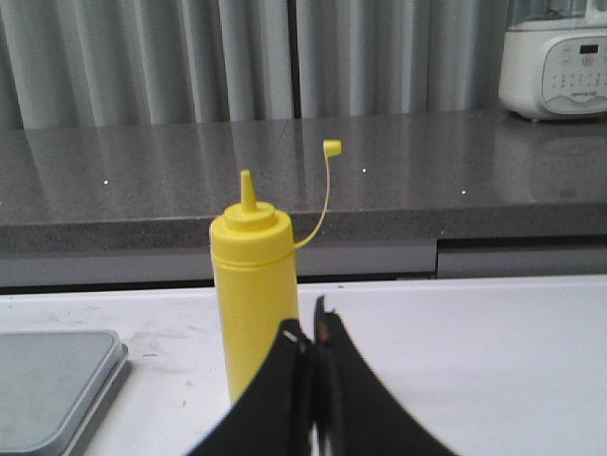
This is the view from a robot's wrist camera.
### Tell me the distance between the camera and point column 16, row 102. Tell me briefly.
It's 1.245 m away.

### So how far away from us is point column 188, row 255 in this picture? Tell me briefly.
The camera is 0.617 m from point column 188, row 255.

### distance from camera to point column 409, row 322? Tell me briefly.
Maybe 0.530 m.

### Estimate the distance between the camera and point column 184, row 214. Tell me briefly.
0.600 m from the camera.

### So is point column 430, row 41 further from the camera than 2 m, would you say?
nope

### Which one is farther, camera-wise: point column 502, row 426 or point column 387, row 345? Tell me briefly.
Probably point column 387, row 345.

